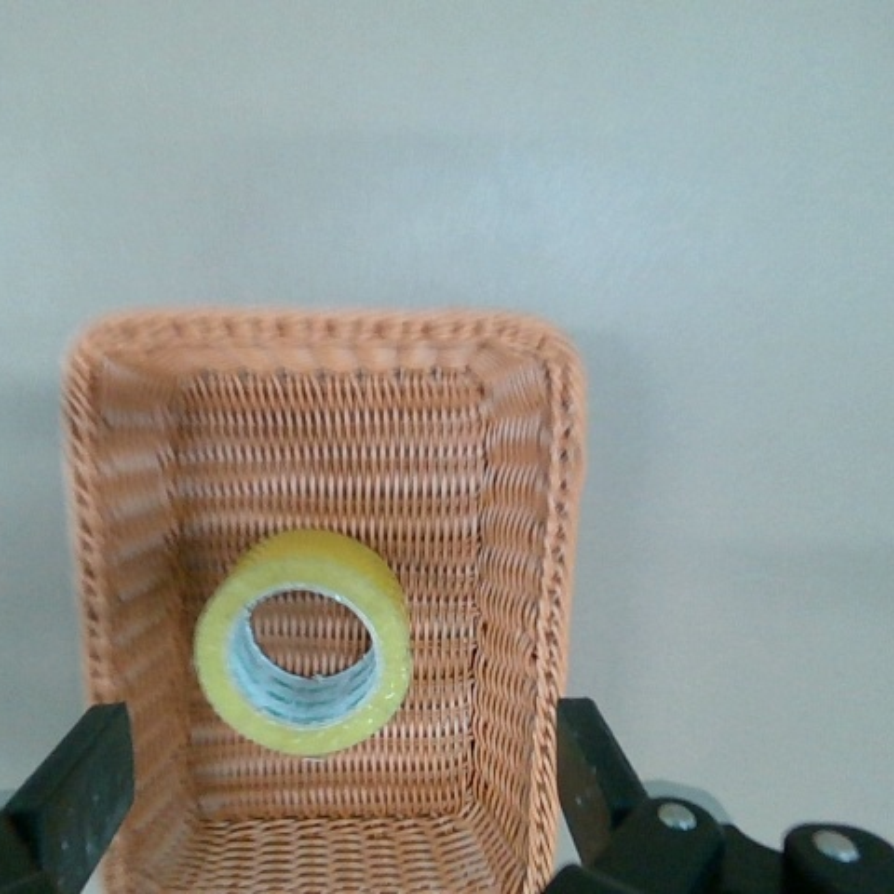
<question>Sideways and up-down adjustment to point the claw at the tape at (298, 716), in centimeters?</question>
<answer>left 3.8 cm / down 11.0 cm</answer>
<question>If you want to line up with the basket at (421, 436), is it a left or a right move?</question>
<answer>right</answer>
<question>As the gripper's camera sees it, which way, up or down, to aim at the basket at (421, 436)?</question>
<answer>up</answer>
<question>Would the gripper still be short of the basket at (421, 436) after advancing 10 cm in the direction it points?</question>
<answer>yep</answer>
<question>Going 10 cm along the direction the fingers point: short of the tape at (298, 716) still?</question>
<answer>yep</answer>
